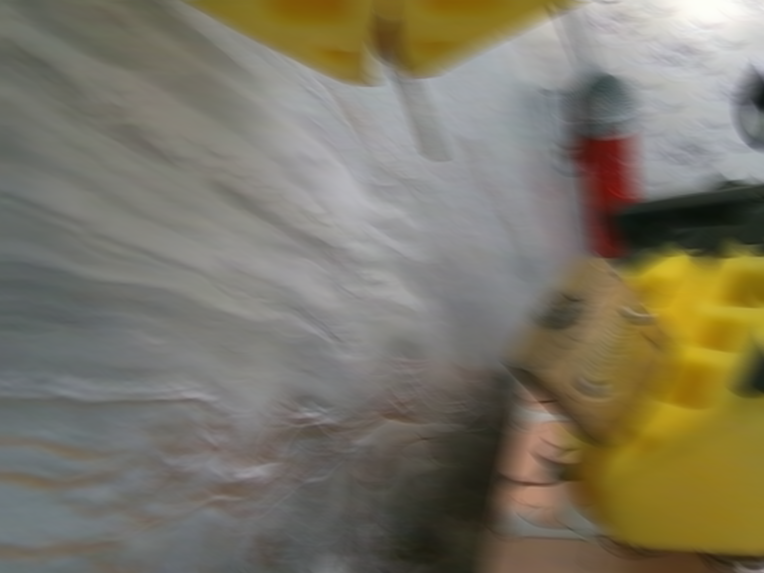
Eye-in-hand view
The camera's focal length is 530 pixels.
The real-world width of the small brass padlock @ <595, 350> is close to 28 mm.
